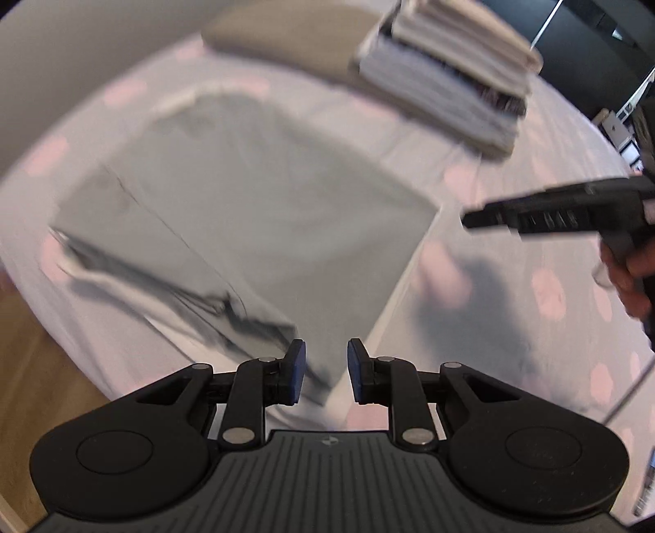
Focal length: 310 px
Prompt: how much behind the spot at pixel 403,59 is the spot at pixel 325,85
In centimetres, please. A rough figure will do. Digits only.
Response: 6

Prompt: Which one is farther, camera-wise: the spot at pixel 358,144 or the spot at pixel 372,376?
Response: spot at pixel 358,144

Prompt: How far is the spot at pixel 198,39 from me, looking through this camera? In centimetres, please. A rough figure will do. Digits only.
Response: 39

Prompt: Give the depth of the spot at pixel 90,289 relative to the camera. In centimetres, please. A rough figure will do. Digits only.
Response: 20

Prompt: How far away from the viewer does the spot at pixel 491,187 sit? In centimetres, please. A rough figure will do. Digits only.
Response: 38

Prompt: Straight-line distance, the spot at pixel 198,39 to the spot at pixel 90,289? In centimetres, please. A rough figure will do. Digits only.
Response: 47

